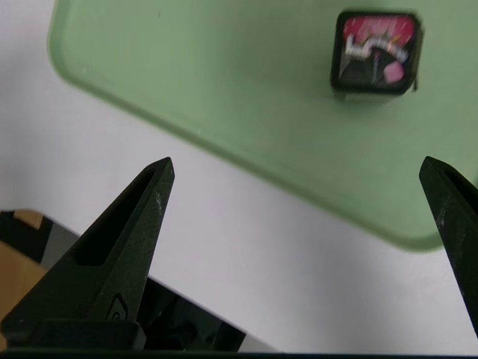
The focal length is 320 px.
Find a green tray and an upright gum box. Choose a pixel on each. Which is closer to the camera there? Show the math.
Green tray: at (245, 114), depth ≈ 26.6 cm
Upright gum box: at (376, 52), depth ≈ 16.3 cm
Comparison: 16.3 < 26.6
Closer to the camera: upright gum box
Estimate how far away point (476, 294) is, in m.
0.084
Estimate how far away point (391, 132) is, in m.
0.242
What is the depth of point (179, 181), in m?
0.291
